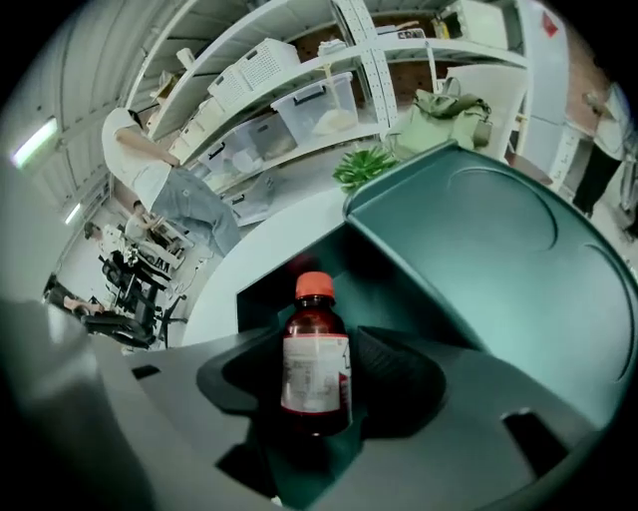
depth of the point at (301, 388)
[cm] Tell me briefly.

6.6 cm or so.

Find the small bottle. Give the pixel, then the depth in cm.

(315, 377), 6.9 cm

